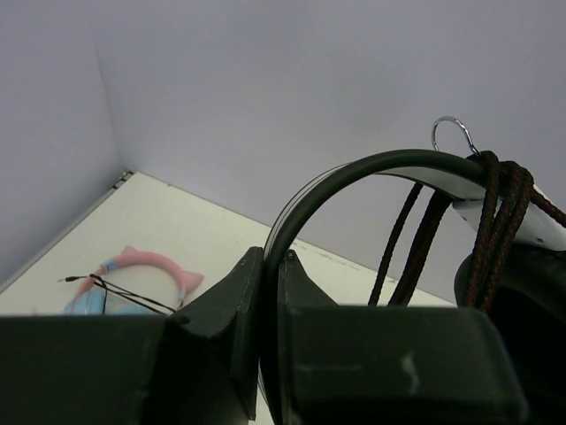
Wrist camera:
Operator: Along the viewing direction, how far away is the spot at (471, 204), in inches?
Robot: roughly 6.1 inches
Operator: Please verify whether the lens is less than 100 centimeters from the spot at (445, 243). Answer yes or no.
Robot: yes
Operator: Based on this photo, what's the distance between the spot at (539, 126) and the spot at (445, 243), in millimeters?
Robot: roughly 257 millimeters
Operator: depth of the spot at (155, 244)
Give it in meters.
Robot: roughly 0.706 meters
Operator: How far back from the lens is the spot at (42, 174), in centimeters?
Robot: roughly 63.1 centimeters
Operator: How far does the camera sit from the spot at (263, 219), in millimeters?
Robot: roughly 781 millimeters
